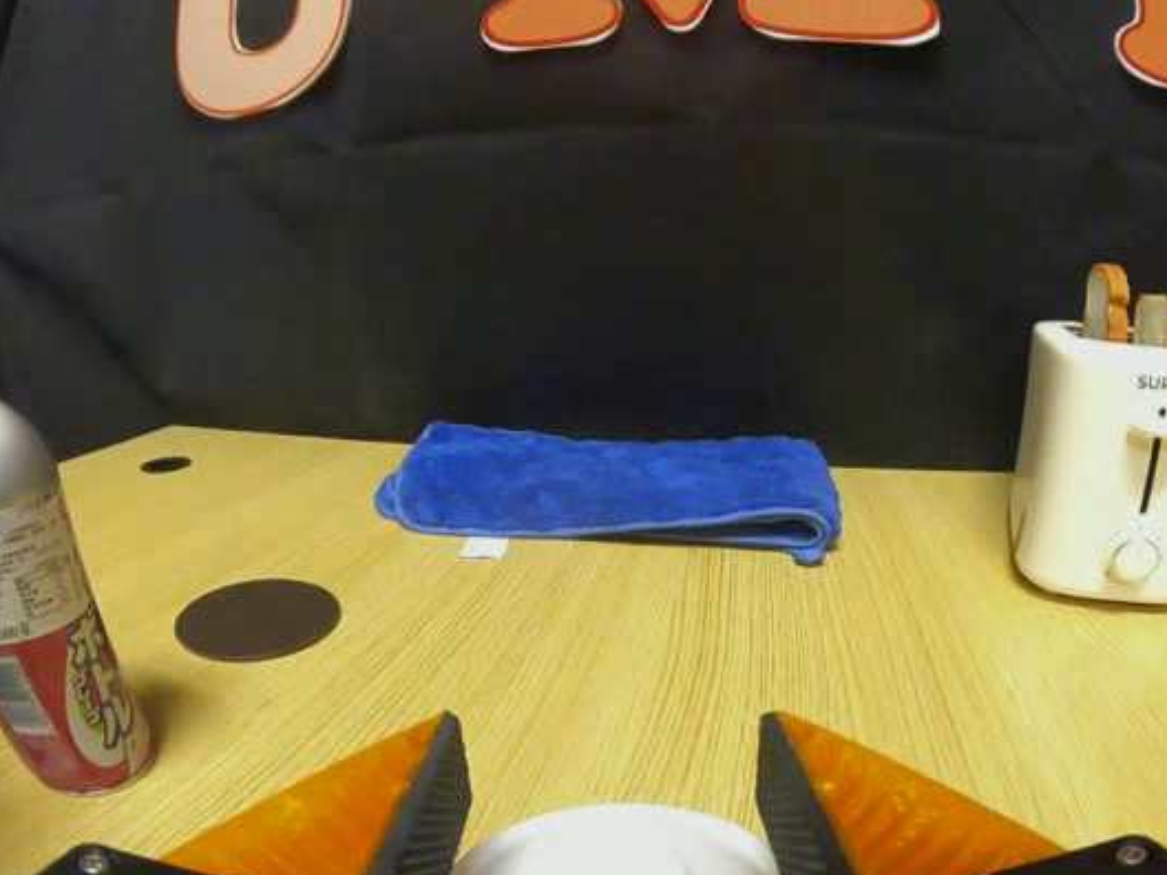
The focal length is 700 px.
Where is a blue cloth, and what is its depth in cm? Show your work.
Location: (493, 480)
Endpoints: (401, 467), (835, 504)
Apparent size = √((835 - 401)² + (504 - 467)²) = 436 px
True size ≈ 29.8 cm
Depth = focal length × true size / apparent size = 700 × 29.8 / 436 = 47.8 cm
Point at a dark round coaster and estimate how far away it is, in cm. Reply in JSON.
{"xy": [257, 619], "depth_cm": 33.8}
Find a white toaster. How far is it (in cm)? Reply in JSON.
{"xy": [1132, 420], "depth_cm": 27.3}
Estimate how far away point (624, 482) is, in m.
0.47
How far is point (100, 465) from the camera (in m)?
0.58
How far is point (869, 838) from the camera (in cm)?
8.9
